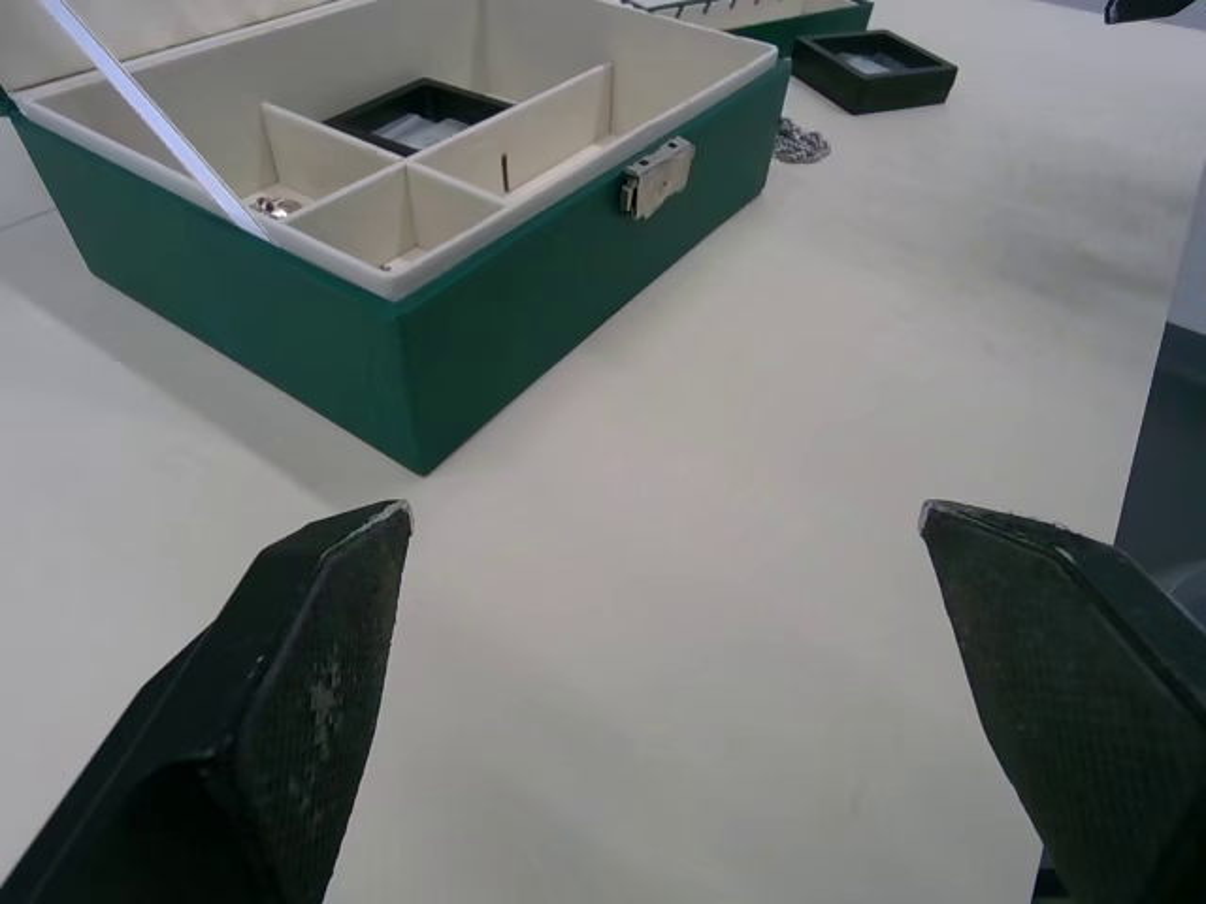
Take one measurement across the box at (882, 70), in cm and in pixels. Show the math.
Physical size ≈ 8.6 cm
Endpoints: (802, 79), (948, 64)
Size in pixels = √((948 - 802)² + (79 - 64)²) = 147 px
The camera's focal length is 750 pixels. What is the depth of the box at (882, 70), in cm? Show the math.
Distance = focal length × physical size / size in pixels = 750 × 8.6 / 147 = 43.9 cm
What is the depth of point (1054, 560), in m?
0.074
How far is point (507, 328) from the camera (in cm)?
21.8
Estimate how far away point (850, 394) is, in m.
0.258
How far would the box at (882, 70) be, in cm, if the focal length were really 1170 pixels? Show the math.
Distance = focal length × physical size / size in pixels = 1170 × 8.6 / 147 = 68.4 cm
